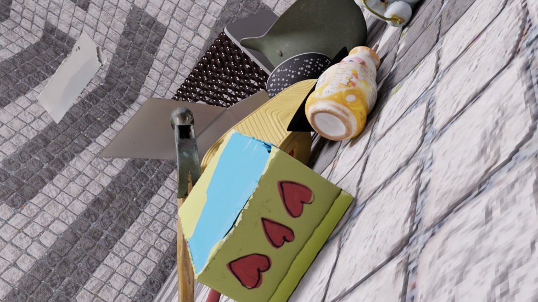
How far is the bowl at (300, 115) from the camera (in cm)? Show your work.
Opposite edges: (346, 48), (298, 131)
Physical size: about 11.8 cm
Size in the image = sqrt((346 - 298)^2 + (131 - 48)^2) = 96 px
Focal length: about 500 px
Depth = focal length * physical size / size in the image = 500 * 11.8 / 96 = 61.5 cm
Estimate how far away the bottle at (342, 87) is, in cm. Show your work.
Opposite edges: (366, 46), (324, 137)
Physical size: about 10.3 cm
Size in the image = sqrt((366 - 324)^2 + (137 - 46)^2) = 100 px
Depth = focal length * physical size / size in the image = 500 * 10.3 / 100 = 51.5 cm
